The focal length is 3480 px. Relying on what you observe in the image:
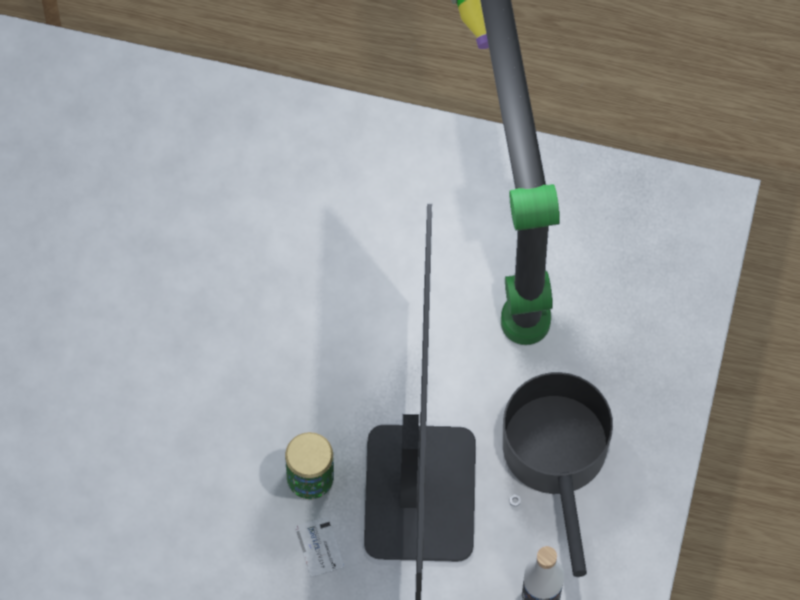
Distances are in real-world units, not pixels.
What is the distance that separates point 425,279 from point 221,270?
61.2 cm

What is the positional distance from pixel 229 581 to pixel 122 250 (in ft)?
1.907

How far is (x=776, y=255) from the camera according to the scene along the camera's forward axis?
6468mm

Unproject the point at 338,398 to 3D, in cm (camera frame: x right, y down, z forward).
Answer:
(-9.7, 15.5, 546.4)

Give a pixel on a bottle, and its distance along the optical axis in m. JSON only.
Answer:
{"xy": [543, 577], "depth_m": 5.171}

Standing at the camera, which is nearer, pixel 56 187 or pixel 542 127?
pixel 56 187

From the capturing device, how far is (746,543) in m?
6.254

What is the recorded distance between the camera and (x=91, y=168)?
561.1 centimetres

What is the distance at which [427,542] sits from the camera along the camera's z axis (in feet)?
17.602

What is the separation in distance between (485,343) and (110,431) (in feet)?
1.990

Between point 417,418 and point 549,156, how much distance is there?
0.659 metres

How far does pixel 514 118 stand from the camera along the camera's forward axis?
5.189 metres

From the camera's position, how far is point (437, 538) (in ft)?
17.610

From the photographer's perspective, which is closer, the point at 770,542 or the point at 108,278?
the point at 108,278

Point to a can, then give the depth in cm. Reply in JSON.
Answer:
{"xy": [309, 465], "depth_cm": 530.5}

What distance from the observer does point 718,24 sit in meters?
6.648

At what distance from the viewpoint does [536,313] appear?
542.7 cm

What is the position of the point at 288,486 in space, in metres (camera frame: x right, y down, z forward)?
(-0.173, 0.290, 5.408)
